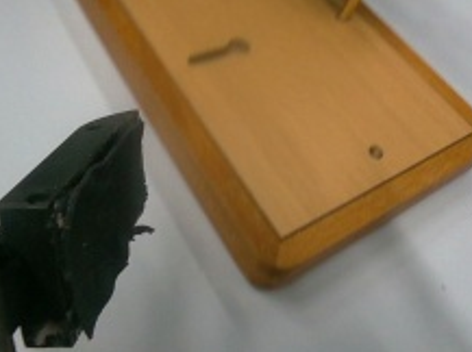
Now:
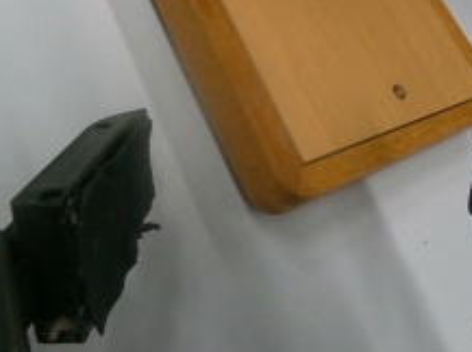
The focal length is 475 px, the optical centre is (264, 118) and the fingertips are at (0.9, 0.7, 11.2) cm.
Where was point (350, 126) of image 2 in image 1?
[326, 195]
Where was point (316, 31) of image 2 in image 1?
[287, 115]
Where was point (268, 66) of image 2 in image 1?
[242, 157]
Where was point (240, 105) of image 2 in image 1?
[218, 199]
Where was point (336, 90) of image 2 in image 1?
[309, 164]
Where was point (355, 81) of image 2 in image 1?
[328, 152]
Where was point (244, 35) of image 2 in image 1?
[217, 137]
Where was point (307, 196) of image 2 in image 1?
[290, 268]
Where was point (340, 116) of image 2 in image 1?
[315, 187]
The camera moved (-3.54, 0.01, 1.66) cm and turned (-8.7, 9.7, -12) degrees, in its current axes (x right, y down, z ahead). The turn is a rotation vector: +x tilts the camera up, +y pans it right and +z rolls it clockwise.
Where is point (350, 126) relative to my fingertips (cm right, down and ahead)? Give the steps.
Match in image 1: (326, 195)
Lens distortion: small
Corrected for the turn = (326, 195) rotated by (8.7, -9.7, 12) degrees = (236, 125)
Parallax in x = 236 - 350 = -114 px
Pixels from centre = 236 - 264 = -28 px
Depth = (focal length * move right - pixels from centre * move ahead) / parallax = (475 * (-3.54) - (-28) * 1.66) / (-114) = (-1681.5 - (-46.48)) / (-114) = -1635.02 / (-114) = 14.3 cm
Right of the camera = (x - centre x) * depth / focal length = (350 - 264) * 14.3 / 475 = 2.6 cm
Down from the camera = (y - centre y) * depth / focal length = (126 - 118) * 14.3 / 475 = 0.2 cm
From the fingertips = (right, down, depth) - fingertips = (2.6, 0.2, 14.3) - (0.9, 0.7, 11.2) = (1.7, -0.5, 3.1) cm
If I closed now, would that point be between the fingertips? no
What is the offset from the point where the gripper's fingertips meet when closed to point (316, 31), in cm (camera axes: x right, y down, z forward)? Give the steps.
Match in image 1: (287, 115)
Lens distortion: small
Corrected for the turn = (287, 115) rotated by (8.7, -9.7, 12) degrees = (214, 39)
Parallax in x = 214 - 316 = -102 px
Pixels from centre = 214 - 264 = -50 px
Depth = (focal length * move right - pixels from centre * move ahead) / parallax = (475 * (-3.54) - (-50) * 1.66) / (-102) = (-1681.5 - (-83)) / (-102) = -1598.5 / (-102) = 15.7 cm
Right of the camera = (x - centre x) * depth / focal length = (316 - 264) * 15.7 / 475 = 1.7 cm
Down from the camera = (y - centre y) * depth / focal length = (31 - 118) * 15.7 / 475 = -2.9 cm
From the fingertips = (right, down, depth) - fingertips = (1.7, -2.9, 15.7) - (0.9, 0.7, 11.2) = (0.8, -3.6, 4.5) cm
If I closed now, would that point be between the fingertips? no
